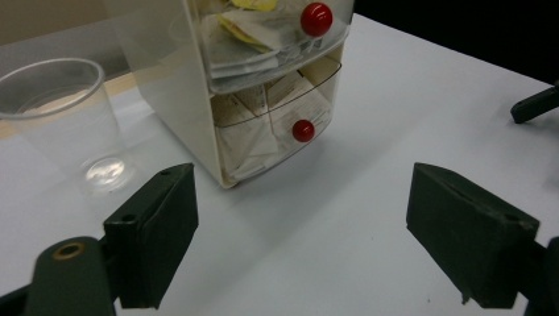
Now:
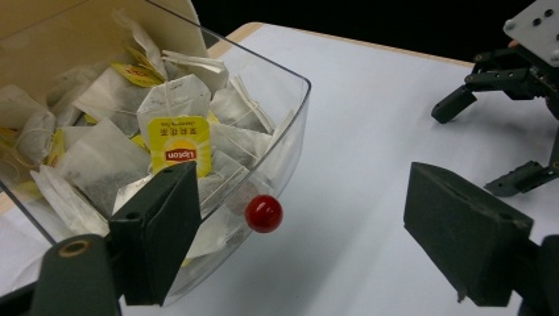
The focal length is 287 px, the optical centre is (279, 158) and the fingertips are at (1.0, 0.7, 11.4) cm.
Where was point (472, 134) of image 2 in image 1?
[547, 138]
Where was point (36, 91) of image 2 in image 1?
out of view
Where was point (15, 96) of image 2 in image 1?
out of view
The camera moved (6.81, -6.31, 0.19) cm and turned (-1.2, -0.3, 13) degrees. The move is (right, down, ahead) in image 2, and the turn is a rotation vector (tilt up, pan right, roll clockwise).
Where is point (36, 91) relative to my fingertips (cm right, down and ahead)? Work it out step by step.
In image 1: out of view, so can't triangulate
Estimated depth ~ 17.5 cm
Right of the camera ~ -15.0 cm
Down from the camera ~ -4.1 cm
Offset = (right, down, depth) - fingertips = (-15.0, -4.1, 17.5) - (1.0, 0.7, 11.4) = (-16.0, -4.8, 6.1) cm
Is that point where the fingertips would close? no
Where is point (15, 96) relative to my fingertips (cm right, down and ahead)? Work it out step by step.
In image 1: out of view, so can't triangulate
Estimated depth ~ 16.3 cm
Right of the camera ~ -15.2 cm
Down from the camera ~ -3.5 cm
Offset = (right, down, depth) - fingertips = (-15.2, -3.5, 16.3) - (1.0, 0.7, 11.4) = (-16.2, -4.2, 4.9) cm
Is that point where the fingertips would close? no
